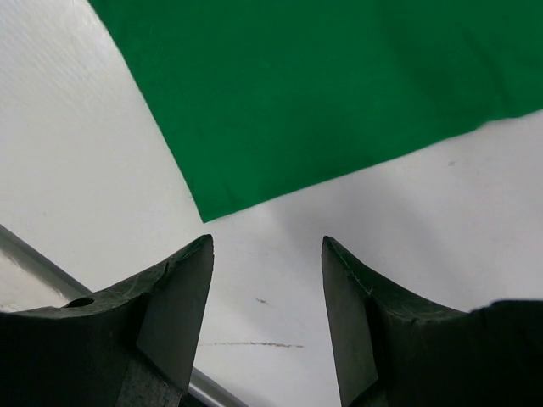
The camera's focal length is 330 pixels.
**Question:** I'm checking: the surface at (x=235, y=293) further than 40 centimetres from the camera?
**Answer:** no

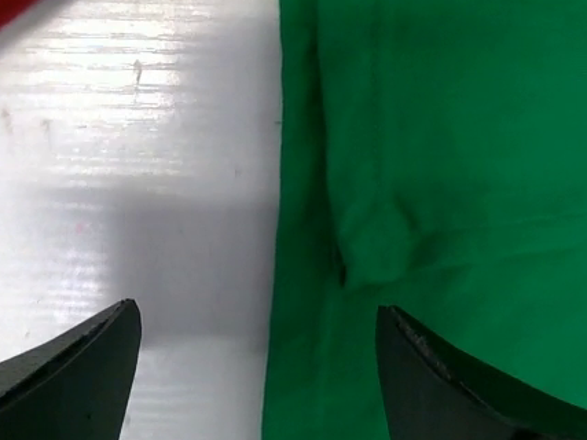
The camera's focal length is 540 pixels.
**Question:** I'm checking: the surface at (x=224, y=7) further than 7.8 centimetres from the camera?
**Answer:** yes

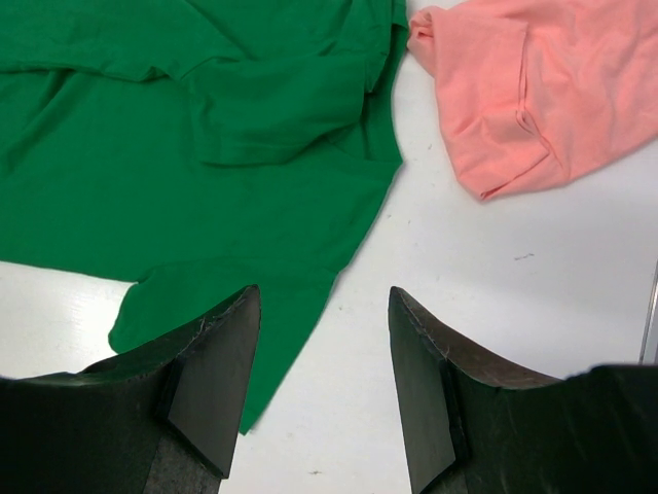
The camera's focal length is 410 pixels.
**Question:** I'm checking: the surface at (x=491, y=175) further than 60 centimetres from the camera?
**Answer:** no

